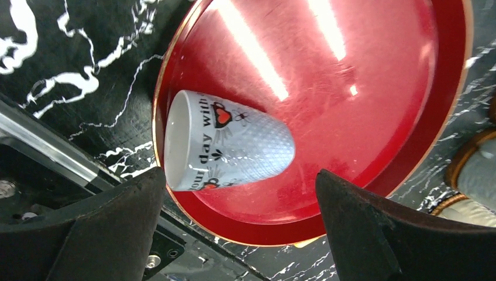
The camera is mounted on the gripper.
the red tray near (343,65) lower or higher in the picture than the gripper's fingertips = higher
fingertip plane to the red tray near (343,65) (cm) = 11.9
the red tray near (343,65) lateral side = right
